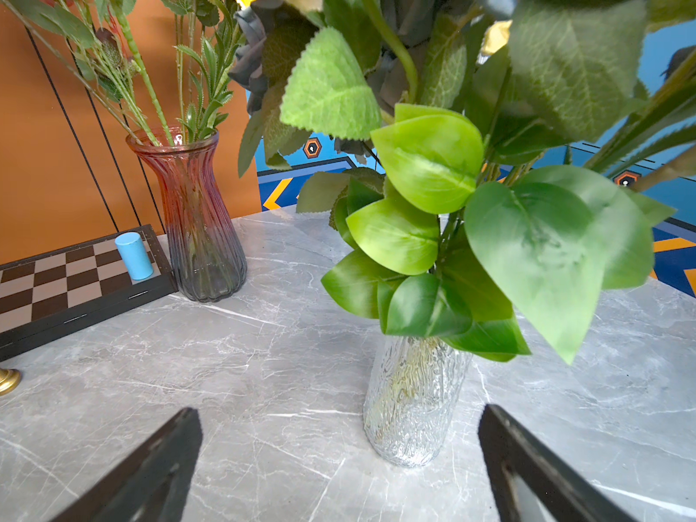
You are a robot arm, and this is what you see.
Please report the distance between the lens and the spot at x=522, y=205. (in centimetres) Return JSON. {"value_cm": 11}
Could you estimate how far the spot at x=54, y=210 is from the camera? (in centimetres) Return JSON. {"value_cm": 48}
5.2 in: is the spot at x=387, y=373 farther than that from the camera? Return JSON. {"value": true}
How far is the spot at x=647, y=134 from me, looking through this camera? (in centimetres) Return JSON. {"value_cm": 11}
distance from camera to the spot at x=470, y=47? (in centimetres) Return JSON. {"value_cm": 10}
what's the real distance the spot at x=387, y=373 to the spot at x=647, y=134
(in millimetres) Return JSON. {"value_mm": 204}
